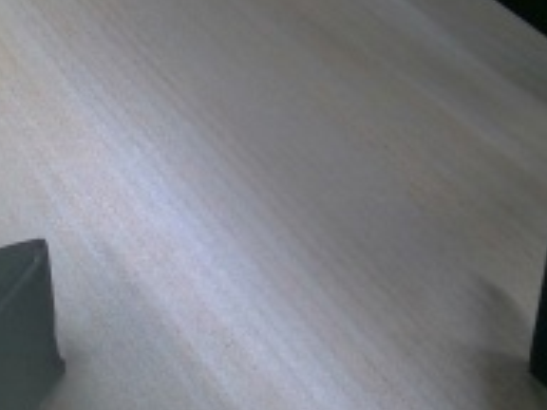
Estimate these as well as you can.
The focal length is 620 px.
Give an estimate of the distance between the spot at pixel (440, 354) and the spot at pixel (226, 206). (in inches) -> 2 in
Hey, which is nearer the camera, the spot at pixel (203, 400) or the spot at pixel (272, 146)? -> The spot at pixel (203, 400)
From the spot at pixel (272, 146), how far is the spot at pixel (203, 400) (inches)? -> 2 in
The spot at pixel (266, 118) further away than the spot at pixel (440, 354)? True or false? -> True
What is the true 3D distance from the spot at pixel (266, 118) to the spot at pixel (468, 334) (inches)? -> 2 in
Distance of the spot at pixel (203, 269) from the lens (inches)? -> 4 in
